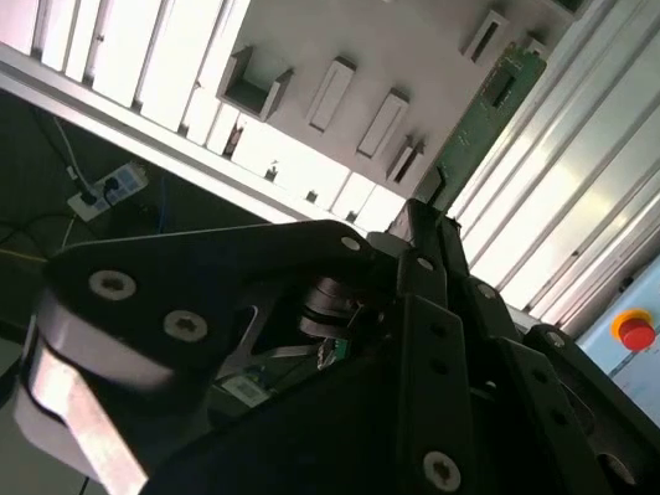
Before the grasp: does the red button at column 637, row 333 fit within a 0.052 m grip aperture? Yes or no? yes
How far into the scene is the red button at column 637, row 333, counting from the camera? 431 mm
